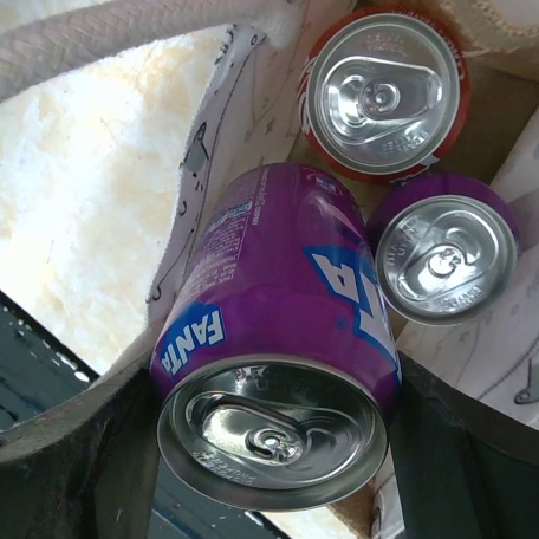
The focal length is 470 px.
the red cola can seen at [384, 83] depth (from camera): 16.2 cm
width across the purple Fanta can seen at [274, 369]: 5.7 cm
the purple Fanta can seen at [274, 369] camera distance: 9.5 cm
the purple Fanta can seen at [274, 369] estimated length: 10.5 cm
